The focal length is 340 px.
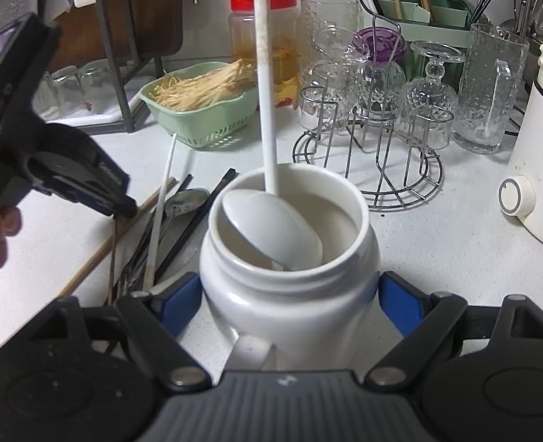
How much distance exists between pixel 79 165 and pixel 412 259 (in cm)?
26.1

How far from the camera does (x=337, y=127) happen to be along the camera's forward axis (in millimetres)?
380

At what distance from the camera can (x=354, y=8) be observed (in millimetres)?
361

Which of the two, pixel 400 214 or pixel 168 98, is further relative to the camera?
pixel 168 98

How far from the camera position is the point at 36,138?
16.9cm

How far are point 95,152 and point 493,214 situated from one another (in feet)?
1.177

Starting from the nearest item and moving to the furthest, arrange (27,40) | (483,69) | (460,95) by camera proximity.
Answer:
(27,40)
(483,69)
(460,95)

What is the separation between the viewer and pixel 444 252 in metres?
0.273

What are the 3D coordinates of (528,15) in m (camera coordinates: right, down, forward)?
(0.378, -0.295, 0.324)

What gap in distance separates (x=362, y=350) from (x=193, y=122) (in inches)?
11.10

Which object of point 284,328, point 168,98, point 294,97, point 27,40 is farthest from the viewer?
point 294,97

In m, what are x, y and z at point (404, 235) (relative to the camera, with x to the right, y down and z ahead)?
(0.119, 0.015, 0.289)

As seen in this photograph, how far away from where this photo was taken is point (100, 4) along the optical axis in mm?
313

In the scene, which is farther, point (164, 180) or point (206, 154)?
point (206, 154)

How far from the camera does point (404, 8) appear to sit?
37.5 centimetres

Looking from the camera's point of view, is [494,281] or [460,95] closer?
[494,281]

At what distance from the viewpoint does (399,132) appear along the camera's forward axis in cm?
37.2

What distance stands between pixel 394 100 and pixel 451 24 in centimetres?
19.4

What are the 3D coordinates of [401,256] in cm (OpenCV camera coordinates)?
(10.9, 3.1, 27.4)

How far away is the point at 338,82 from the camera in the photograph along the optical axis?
330mm

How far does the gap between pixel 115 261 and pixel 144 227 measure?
0.045 metres

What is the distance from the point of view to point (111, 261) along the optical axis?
10.89 inches

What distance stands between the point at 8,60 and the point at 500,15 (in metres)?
0.629
